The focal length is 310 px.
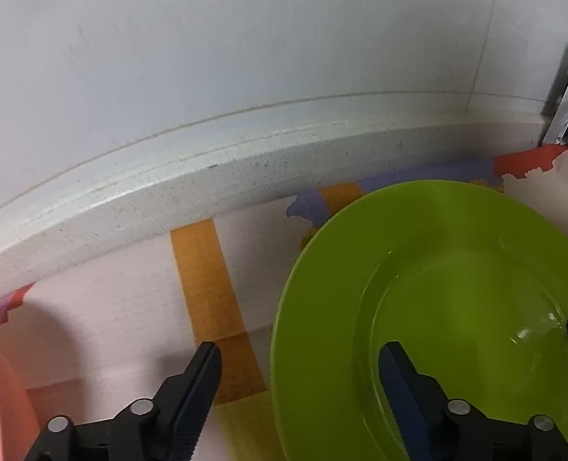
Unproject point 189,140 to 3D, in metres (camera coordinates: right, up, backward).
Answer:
(-0.049, 0.048, -0.152)

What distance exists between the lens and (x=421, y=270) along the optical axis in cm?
14.9

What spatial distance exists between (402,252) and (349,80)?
0.102 metres

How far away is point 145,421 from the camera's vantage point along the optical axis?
65 mm

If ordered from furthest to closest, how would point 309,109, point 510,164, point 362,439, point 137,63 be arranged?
1. point 510,164
2. point 309,109
3. point 137,63
4. point 362,439

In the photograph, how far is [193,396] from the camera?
81 millimetres

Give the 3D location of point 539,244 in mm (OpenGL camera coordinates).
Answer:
(162, -3, -147)

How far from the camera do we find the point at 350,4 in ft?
0.412

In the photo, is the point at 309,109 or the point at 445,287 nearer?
the point at 445,287

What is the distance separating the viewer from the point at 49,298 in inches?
5.47

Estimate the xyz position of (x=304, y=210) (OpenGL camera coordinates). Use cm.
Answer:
(1.1, 1.1, -17.3)

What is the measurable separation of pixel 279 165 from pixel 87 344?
140 mm

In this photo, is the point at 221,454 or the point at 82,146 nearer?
the point at 221,454

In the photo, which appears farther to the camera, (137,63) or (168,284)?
(168,284)

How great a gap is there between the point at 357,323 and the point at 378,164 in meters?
0.109

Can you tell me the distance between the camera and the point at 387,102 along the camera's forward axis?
0.583 ft

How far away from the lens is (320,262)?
0.449 ft

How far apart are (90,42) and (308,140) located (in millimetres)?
125

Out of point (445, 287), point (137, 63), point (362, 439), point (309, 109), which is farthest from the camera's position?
point (309, 109)

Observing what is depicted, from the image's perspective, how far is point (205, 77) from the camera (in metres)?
0.134

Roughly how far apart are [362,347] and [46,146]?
0.182 meters

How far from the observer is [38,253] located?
0.139m

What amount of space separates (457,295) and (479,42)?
0.179m
